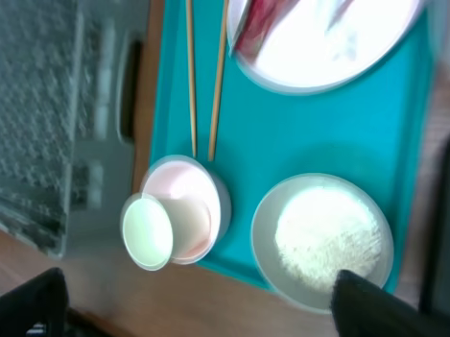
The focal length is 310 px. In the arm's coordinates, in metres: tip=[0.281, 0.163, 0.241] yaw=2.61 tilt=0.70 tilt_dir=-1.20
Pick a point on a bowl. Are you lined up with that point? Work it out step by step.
Bowl: pixel (311, 299)
Spot straight below the gripper: (338, 206)
Gap right in the image ≈ -0.019 m
Gap up in the image ≈ -0.086 m
Image right, in the arm's axes = (cos(yaw), sin(yaw)) = (cos(2.61), sin(2.61)) = (-0.862, 0.507)
Image up, in the arm's axes = (-sin(yaw), cos(yaw)) = (-0.507, -0.862)
Move = gap right × image right + gap up × image up = -0.019 × (-0.862, 0.507) + (-0.086) × (-0.507, -0.862) = (0.060, 0.064) m
Goal = tip + move = (0.281, 0.163) + (0.060, 0.064) = (0.341, 0.227) m
Length of the move = √(0.060² + 0.064²) = 0.088 m
Lined up (within 0.02 m)? 0.088 ≥ 0.02, so no
